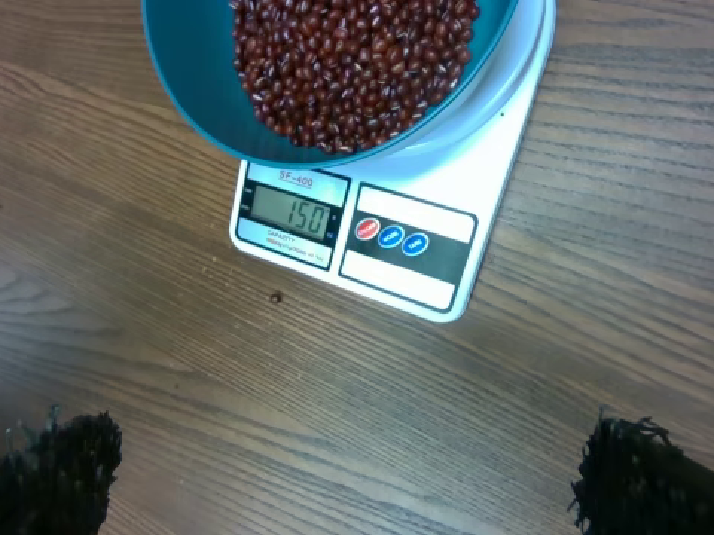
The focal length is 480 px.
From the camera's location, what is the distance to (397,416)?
0.942 feet

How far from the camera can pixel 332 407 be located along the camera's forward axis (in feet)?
0.987

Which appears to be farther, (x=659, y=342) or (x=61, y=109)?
(x=61, y=109)

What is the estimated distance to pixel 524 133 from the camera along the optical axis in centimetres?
25.8

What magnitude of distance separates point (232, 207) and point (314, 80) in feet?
0.384

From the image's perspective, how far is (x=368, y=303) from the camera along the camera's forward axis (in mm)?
291

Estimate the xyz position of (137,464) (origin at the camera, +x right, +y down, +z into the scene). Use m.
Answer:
(-0.162, 0.146, 0.355)

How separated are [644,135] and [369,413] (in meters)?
0.213

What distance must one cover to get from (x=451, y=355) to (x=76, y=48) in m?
0.354

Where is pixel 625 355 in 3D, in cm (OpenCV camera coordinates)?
(13.7, 4.5, 24.6)

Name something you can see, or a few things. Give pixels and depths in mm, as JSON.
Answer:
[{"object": "display", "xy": [293, 219], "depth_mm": 288}]

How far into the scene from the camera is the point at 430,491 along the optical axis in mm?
282

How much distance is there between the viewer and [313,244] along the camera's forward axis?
0.931 feet

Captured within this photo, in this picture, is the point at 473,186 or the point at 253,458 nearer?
the point at 473,186

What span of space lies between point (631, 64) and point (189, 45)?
219mm

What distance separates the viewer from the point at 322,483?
0.305 metres

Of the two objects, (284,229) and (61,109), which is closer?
(284,229)

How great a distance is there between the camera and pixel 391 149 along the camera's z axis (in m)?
0.216
